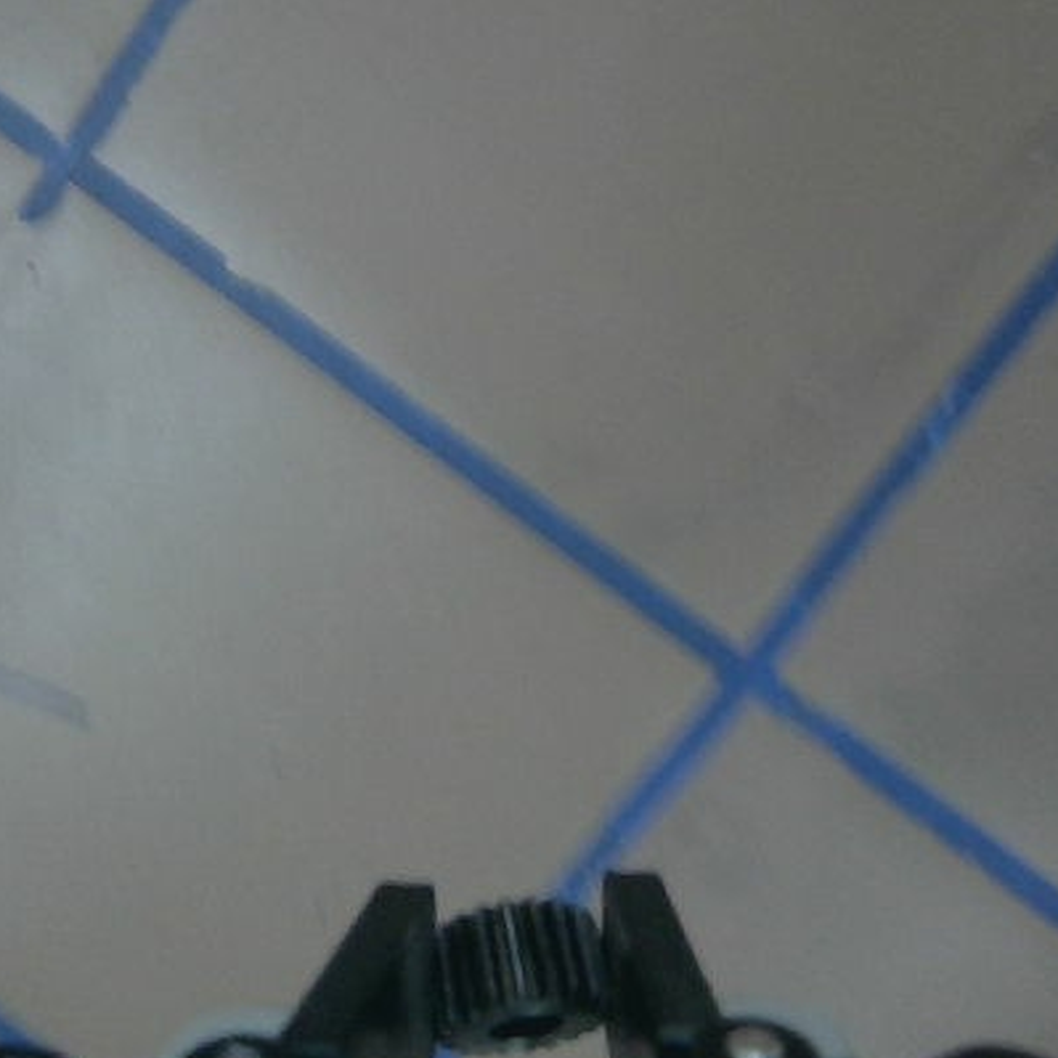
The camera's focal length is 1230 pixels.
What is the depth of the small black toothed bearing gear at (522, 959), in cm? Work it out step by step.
True size: about 1.6 cm
Endpoints: (522, 902), (522, 1048)
Size in the image = 1048 - 902 = 146 px
Distance from the camera = focal length * true size / size in the image = 1230 * 1.6 / 146 = 13.5 cm
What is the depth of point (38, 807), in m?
0.395
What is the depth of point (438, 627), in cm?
37.2
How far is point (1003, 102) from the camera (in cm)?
33.3
